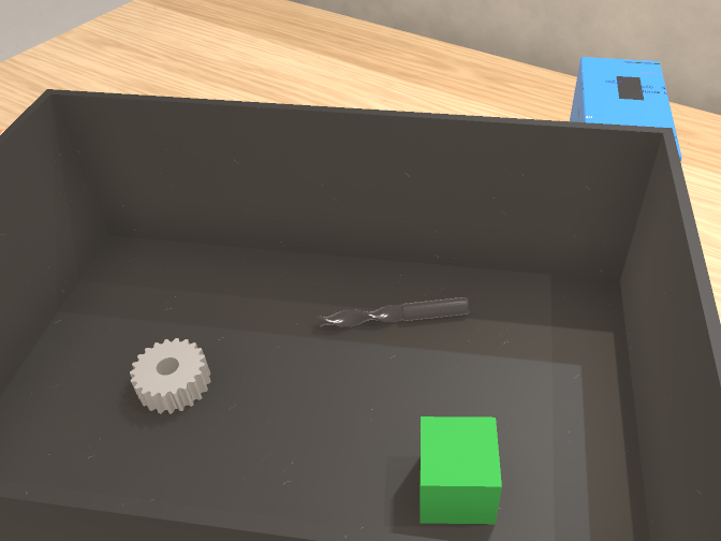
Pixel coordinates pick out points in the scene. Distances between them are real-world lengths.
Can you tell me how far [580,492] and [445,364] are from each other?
0.107 metres

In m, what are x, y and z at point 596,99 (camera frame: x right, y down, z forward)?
(0.173, -0.126, 0.494)

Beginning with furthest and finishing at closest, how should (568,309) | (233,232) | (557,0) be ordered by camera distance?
(557,0) > (233,232) > (568,309)

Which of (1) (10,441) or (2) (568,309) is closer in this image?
(1) (10,441)

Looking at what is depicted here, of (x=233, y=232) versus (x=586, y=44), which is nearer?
(x=233, y=232)

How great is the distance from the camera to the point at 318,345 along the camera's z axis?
1.415ft

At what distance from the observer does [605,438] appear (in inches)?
14.58

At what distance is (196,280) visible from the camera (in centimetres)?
48.0

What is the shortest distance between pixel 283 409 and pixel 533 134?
8.45 inches

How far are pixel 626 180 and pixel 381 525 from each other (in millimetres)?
241

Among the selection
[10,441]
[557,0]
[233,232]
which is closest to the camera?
[10,441]

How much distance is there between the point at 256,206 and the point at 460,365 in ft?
0.576

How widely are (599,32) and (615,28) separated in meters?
0.016

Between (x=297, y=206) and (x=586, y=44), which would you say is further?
(x=586, y=44)

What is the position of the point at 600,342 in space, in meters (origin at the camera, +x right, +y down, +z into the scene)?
(0.149, 0.045, 0.418)

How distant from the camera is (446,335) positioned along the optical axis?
16.95 inches

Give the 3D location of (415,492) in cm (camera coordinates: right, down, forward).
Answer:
(2.9, 11.5, 35.6)

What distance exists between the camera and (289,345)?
0.433 meters

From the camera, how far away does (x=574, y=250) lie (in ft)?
1.459

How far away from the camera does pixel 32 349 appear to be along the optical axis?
1.455 feet

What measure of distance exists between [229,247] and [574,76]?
38.8cm

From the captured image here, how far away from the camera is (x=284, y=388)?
0.409m

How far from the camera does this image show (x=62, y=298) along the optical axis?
18.50 inches
